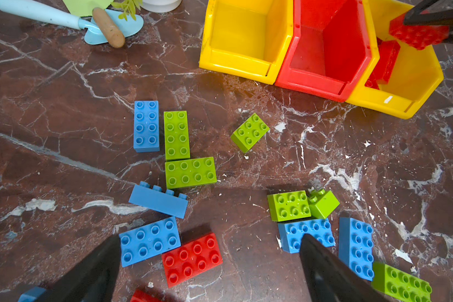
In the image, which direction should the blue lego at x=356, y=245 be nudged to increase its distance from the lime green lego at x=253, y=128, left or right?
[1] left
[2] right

2

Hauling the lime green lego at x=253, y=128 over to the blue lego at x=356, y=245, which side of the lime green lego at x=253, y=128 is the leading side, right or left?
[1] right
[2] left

1

